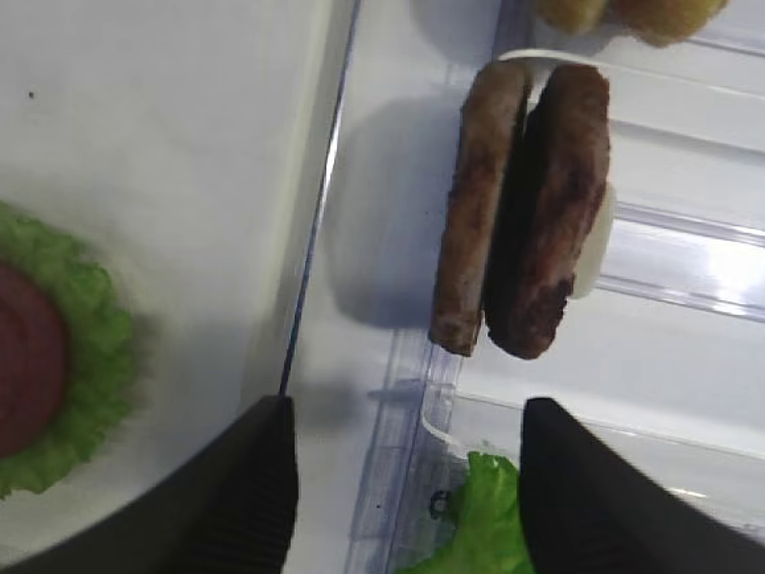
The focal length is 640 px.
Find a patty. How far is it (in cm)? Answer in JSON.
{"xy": [27, 327], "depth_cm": 23.6}
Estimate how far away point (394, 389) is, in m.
0.266
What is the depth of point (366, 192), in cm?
26.1
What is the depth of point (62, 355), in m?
0.238
